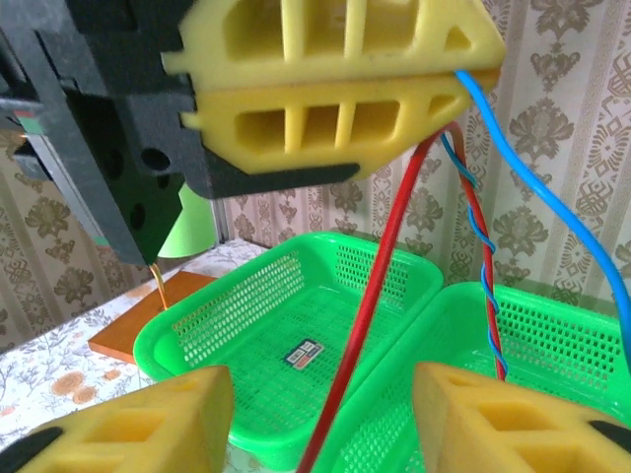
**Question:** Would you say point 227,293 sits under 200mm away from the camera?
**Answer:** No.

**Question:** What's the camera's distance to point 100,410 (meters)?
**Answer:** 0.070

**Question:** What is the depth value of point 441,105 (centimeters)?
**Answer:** 8.1

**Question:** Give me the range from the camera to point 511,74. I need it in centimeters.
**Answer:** 45.4

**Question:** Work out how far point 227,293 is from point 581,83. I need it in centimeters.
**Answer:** 50.4

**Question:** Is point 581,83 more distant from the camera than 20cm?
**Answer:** Yes.

